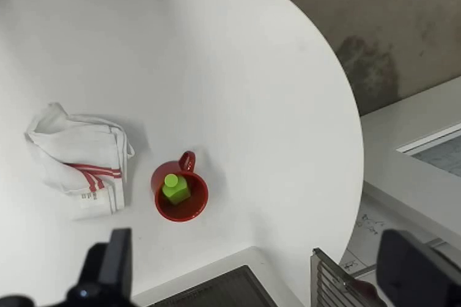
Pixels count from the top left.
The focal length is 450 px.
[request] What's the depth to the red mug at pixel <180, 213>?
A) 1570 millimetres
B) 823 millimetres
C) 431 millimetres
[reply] B
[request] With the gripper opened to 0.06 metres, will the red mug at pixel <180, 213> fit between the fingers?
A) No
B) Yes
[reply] A
